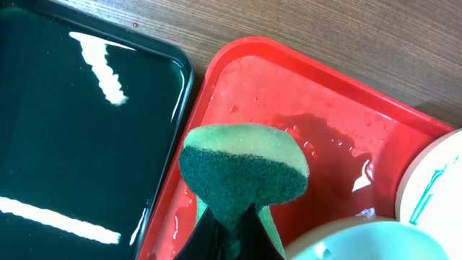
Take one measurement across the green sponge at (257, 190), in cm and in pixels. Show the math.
Physical size ≈ 4.1 cm
Endpoints: (195, 192), (304, 190)
Size in pixels = sqrt((304 - 195)^2 + (192 - 190)^2) = 109 px
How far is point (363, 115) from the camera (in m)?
0.26
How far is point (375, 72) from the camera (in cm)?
26.0
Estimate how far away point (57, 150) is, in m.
0.22
